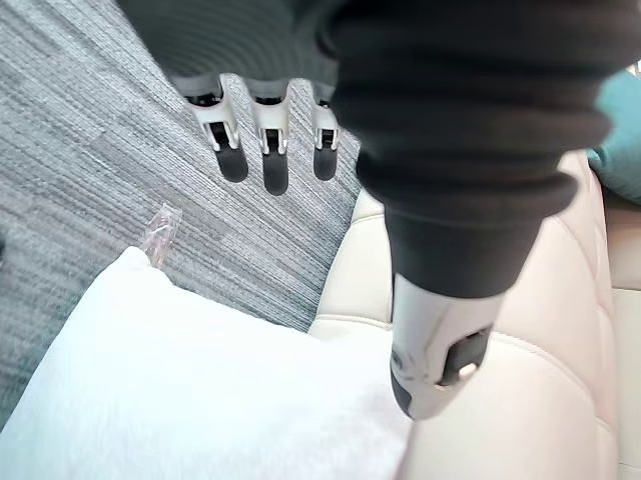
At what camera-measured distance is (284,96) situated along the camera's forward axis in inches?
5.26

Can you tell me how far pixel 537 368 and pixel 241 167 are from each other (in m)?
0.313

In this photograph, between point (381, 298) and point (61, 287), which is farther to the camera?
point (381, 298)

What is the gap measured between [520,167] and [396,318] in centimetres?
4.7

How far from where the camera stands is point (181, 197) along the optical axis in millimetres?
442

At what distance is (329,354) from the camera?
0.281m

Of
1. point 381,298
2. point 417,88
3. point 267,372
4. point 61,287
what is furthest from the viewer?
point 381,298

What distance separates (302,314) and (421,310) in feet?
1.665

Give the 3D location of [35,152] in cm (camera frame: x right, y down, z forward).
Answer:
(-33.0, -10.8, 34.1)

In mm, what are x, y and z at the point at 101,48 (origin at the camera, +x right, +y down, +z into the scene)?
(-300, -266, 401)

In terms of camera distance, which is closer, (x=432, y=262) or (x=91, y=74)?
(x=432, y=262)

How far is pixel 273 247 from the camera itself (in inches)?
21.28

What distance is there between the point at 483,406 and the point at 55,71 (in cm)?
59.5

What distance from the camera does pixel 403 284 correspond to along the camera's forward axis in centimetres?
7.2

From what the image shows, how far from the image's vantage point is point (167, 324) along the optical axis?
0.968 ft

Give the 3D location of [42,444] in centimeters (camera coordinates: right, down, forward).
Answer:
(-22.5, 15.5, 23.4)

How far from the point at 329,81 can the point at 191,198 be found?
1.448ft

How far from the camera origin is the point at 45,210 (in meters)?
0.339

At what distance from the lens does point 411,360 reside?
80 mm

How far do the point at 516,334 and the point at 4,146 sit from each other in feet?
1.877

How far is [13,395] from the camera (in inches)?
11.81

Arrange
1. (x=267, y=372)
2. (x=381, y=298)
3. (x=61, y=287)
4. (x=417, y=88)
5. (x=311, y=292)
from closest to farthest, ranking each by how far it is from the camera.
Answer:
(x=417, y=88)
(x=267, y=372)
(x=61, y=287)
(x=381, y=298)
(x=311, y=292)

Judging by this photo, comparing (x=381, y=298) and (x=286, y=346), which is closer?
(x=286, y=346)
